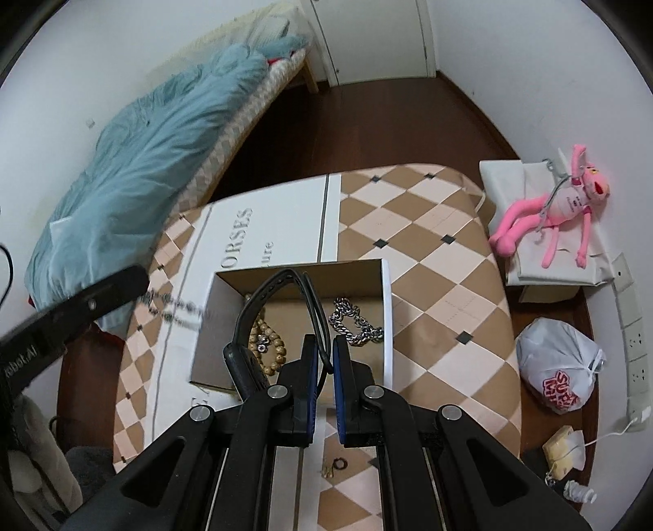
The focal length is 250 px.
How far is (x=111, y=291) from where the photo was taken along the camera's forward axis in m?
0.094

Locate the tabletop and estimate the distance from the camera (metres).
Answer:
[440, 252], 0.264 metres

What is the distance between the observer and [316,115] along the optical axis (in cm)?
140.8

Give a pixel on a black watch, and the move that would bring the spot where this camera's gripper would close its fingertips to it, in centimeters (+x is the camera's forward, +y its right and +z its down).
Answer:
(244,362), offset (-3.0, -3.5, 0.0)

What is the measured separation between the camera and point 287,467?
195 millimetres

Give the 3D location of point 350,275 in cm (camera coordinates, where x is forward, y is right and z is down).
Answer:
(22.8, 2.3, -0.2)

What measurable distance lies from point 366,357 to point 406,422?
6.81 inches

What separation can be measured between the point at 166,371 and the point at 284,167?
112.1cm

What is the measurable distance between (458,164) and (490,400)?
1048 millimetres

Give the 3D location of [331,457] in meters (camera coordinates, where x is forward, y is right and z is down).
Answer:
(0.192, 0.006, 0.167)

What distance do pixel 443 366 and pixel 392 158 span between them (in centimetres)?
103.3

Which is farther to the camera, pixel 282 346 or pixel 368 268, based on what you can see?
pixel 282 346

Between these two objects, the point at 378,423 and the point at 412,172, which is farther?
the point at 412,172

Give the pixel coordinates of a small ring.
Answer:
(338, 464)

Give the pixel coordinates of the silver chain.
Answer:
[356, 323]

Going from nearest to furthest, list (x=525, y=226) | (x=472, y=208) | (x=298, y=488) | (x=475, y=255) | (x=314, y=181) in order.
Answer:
(x=298, y=488)
(x=475, y=255)
(x=472, y=208)
(x=314, y=181)
(x=525, y=226)

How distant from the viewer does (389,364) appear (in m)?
0.159

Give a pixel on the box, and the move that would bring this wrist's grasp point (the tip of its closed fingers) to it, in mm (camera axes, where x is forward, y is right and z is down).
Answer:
[388,318], offset (46, 45, -7)

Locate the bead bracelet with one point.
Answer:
(271, 355)

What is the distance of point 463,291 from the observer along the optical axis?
0.771 ft

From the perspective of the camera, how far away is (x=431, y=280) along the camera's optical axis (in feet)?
0.827

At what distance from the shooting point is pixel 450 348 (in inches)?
8.38

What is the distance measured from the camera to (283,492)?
0.180 meters
